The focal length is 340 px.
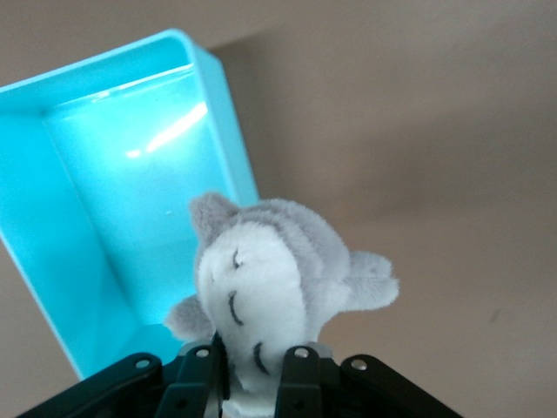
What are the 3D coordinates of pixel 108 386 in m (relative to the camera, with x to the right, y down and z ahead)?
(-0.052, 0.052, 0.101)

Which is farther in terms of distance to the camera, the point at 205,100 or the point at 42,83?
the point at 42,83

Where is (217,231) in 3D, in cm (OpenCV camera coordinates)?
(-2.9, 0.8, 15.5)

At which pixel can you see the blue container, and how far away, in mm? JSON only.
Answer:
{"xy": [105, 174], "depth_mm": 395}

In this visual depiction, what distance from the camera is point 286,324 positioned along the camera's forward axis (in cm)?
12.5

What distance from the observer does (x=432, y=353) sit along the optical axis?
0.43m

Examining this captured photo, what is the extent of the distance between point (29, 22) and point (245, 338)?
40.8 cm

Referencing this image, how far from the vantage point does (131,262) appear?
43.4cm

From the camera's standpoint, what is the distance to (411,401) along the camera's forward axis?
0.09 metres

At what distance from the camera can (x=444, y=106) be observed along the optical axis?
1.069 ft

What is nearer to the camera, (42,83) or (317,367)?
(317,367)

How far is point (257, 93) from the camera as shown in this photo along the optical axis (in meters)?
0.34

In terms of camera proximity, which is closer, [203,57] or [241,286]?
[241,286]

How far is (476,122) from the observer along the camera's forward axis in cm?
32.7

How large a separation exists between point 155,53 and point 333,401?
0.29 meters

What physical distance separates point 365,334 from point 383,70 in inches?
12.34

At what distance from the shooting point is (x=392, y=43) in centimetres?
31.2

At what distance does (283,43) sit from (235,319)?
0.28 meters
